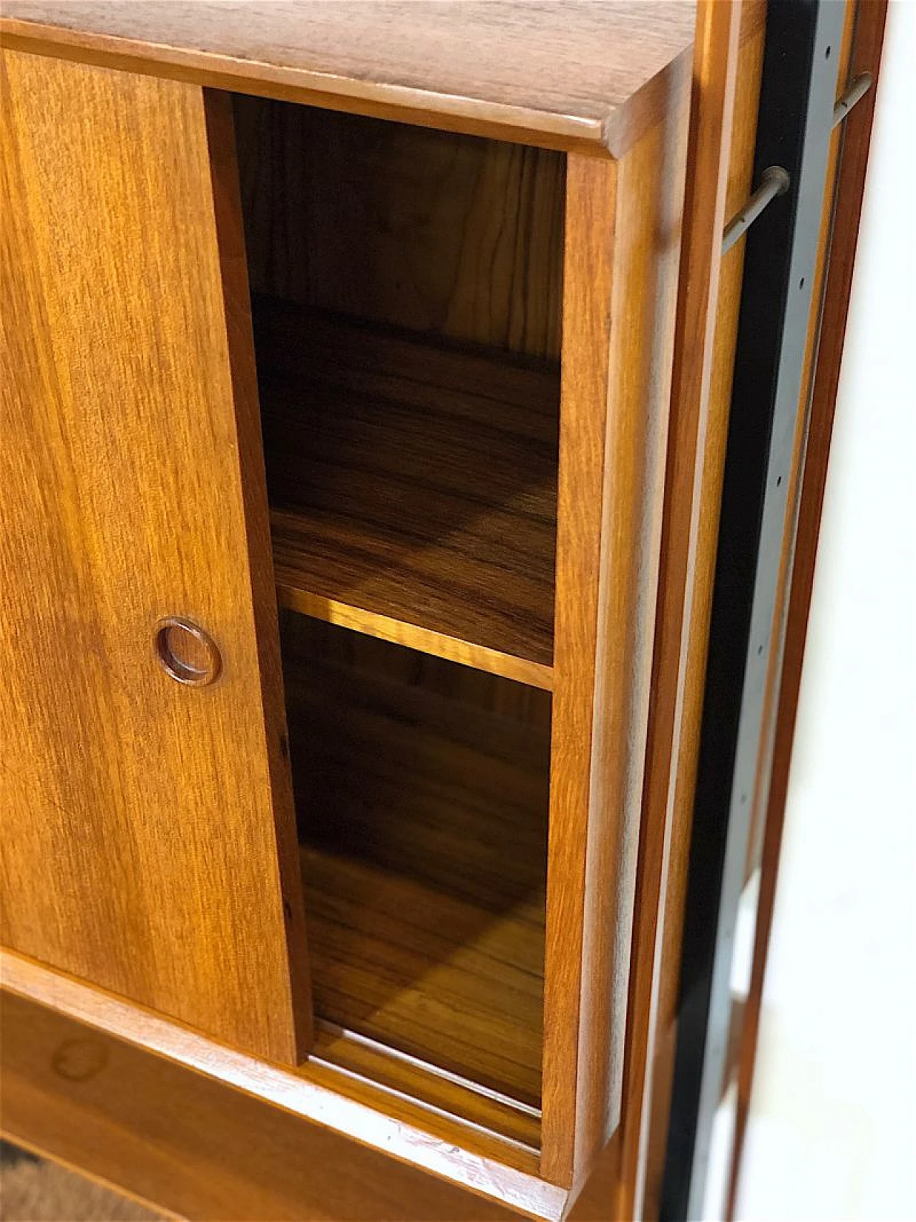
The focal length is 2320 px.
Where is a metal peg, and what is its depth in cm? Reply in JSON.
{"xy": [756, 204], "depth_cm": 81.1}
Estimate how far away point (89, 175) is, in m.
0.78
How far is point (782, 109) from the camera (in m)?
0.82
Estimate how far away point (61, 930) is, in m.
0.99
